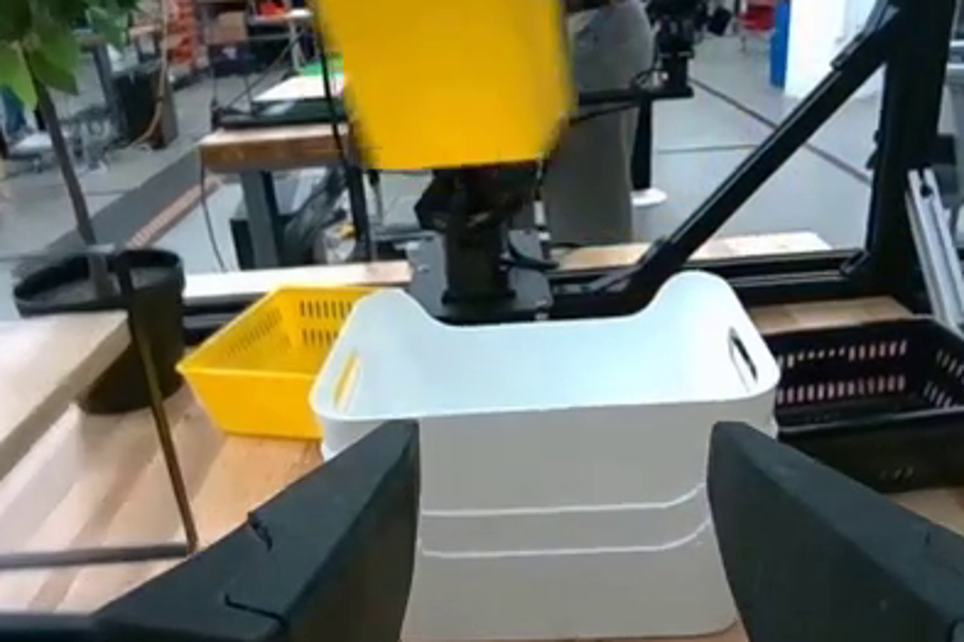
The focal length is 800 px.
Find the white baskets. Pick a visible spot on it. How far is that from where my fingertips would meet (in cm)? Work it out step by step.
Where the fingertips would meet: at (579, 461), depth: about 11.0 cm
White baskets: at (560, 452), depth: about 32.2 cm
Forward = object depth - fingertip depth = 32.2 - 11.0 = 21.2 cm
Right of the fingertips: about 1.2 cm
Down from the fingertips: about 3.3 cm
Straight-line distance = sqrt(forward^2 + right^2 + down^2) = sqrt(21.2^2 + 1.2^2 + 3.3^2) = 21.5 cm
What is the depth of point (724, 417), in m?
0.31
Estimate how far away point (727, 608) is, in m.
0.36
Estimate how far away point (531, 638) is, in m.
0.37
